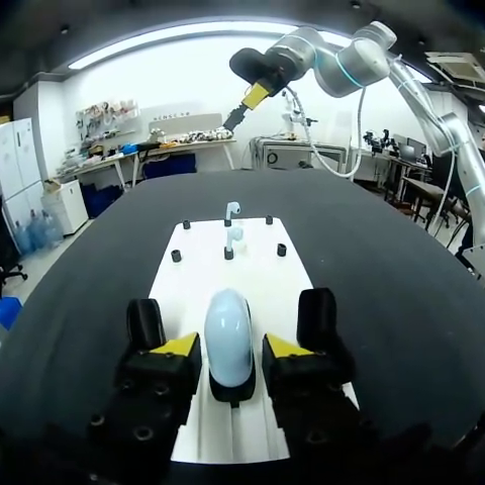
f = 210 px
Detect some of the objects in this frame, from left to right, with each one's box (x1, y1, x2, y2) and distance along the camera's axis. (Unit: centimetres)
1. white cabinet: [42, 181, 88, 235]; 190.2 cm
2. blue plastic bin: [143, 154, 197, 179]; 256.2 cm
3. white board: [150, 217, 312, 464]; 22.6 cm
4. light blue earbud: [225, 227, 244, 252]; 22.6 cm
5. light blue earbud: [225, 201, 240, 220]; 29.0 cm

